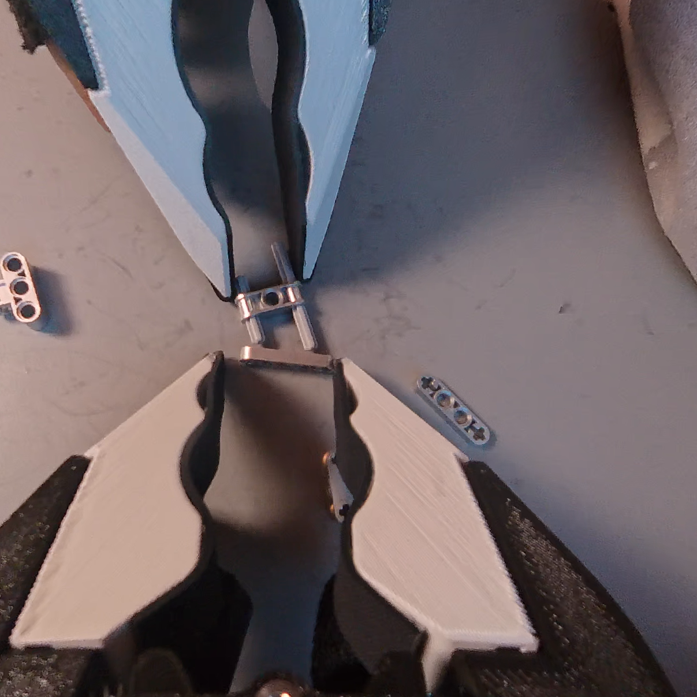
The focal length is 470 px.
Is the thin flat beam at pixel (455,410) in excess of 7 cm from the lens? Yes
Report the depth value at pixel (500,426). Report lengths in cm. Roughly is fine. About 17 cm
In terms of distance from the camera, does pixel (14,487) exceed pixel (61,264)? No
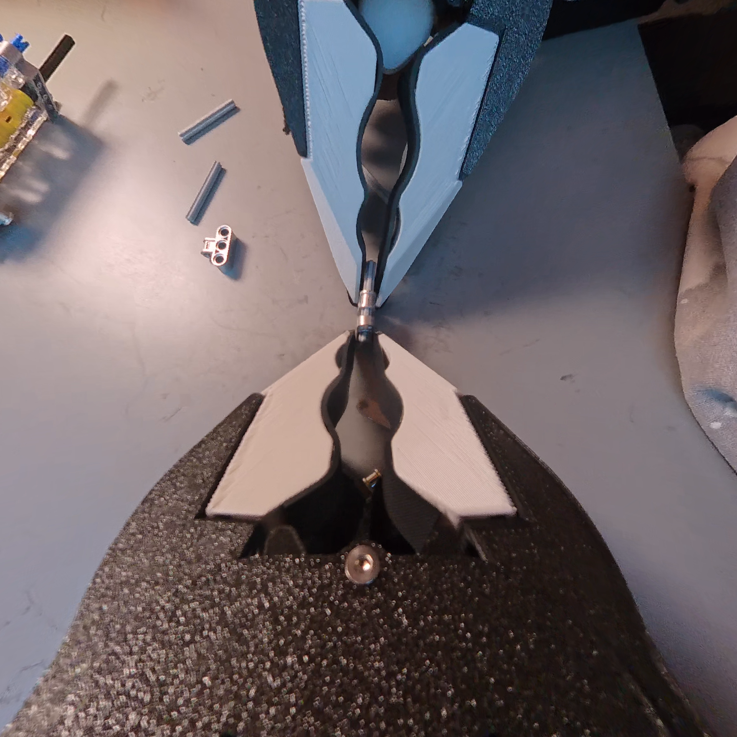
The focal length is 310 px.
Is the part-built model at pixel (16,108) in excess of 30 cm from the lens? No
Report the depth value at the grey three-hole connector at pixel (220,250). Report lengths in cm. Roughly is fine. About 16 cm
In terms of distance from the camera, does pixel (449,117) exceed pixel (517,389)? No
